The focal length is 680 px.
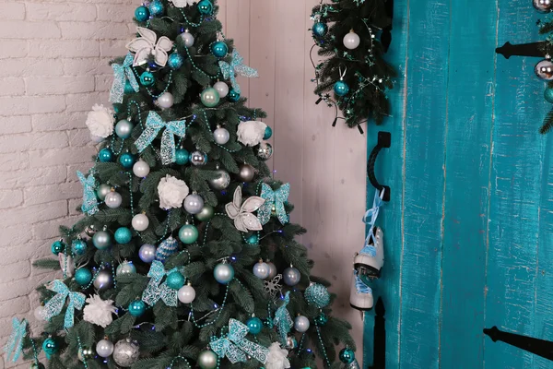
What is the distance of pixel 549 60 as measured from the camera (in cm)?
187

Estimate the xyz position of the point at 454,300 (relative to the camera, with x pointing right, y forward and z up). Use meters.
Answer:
(0.61, 2.33, -0.39)

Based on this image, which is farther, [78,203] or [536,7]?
[78,203]

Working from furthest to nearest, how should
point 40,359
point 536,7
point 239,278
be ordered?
1. point 40,359
2. point 239,278
3. point 536,7

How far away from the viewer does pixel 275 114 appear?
2.89 m

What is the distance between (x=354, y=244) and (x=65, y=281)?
3.54 feet

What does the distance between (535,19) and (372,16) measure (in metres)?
0.53

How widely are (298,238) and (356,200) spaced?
380 mm

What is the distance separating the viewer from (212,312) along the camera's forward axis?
6.90 ft

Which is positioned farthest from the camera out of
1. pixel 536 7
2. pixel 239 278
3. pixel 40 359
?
pixel 40 359

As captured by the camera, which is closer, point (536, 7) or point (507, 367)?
point (536, 7)

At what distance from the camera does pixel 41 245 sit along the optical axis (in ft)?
8.66

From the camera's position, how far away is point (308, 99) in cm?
274

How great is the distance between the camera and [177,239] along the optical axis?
7.09ft

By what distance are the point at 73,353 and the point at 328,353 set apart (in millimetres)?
881

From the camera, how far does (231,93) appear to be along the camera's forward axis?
2211mm

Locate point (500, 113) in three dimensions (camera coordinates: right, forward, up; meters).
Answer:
(0.70, 2.14, 0.22)

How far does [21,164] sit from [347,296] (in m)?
1.35

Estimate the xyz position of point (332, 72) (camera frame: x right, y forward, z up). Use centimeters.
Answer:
(20, 241, 39)

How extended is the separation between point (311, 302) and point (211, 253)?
48cm

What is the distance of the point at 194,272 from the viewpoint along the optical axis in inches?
80.2

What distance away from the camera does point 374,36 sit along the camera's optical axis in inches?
91.1

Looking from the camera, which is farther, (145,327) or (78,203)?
(78,203)
